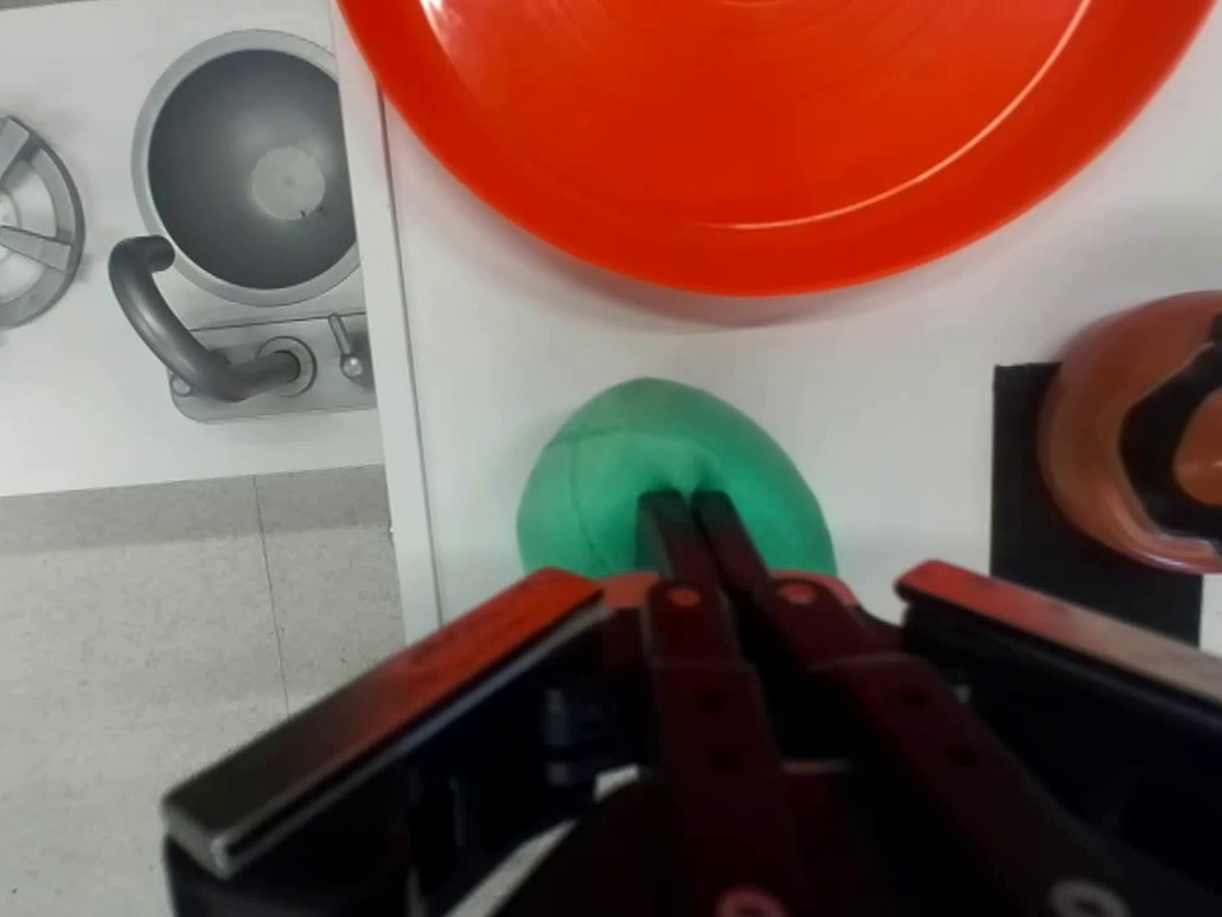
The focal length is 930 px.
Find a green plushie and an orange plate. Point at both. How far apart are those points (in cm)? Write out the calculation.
Green plushie: at (658, 437), depth ≈ 16.9 cm
Orange plate: at (749, 148), depth ≈ 20.2 cm
Difference across the image ≈ 6.8 cm
Depth difference = 20.2 - 16.9 = 3.3 cm
Total distance = √(difference across the image² + depth difference²) = √(6.8² + 3.3²) = 7.6 cm
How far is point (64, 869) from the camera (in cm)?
115.2
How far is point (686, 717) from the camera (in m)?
0.095
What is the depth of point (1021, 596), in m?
0.125
